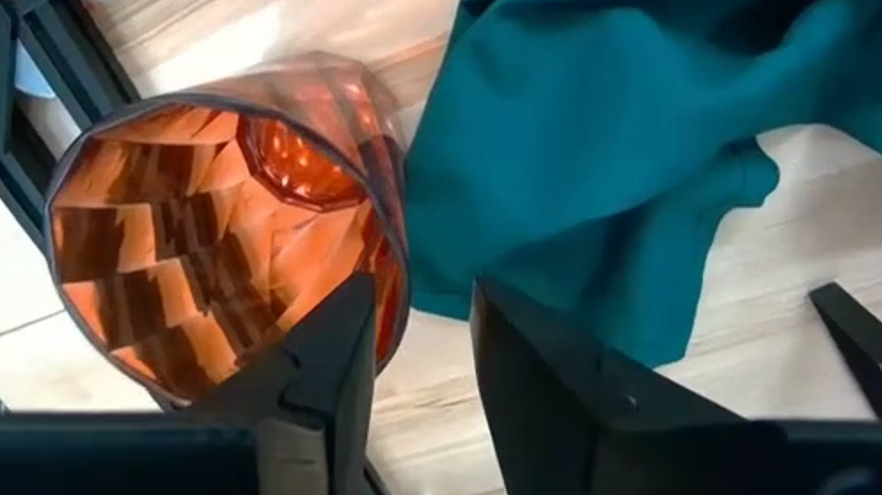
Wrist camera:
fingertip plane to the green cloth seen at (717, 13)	85 mm
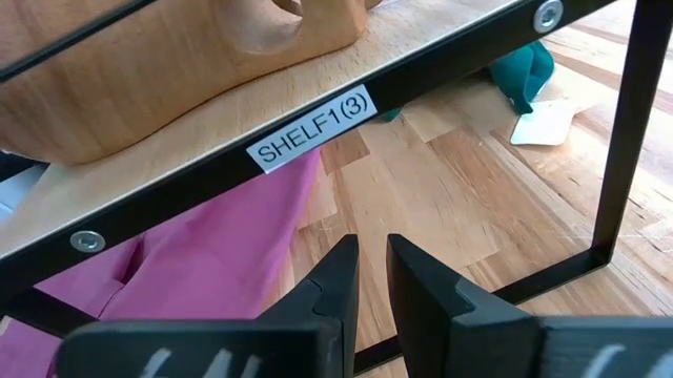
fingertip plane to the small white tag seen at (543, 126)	148 mm
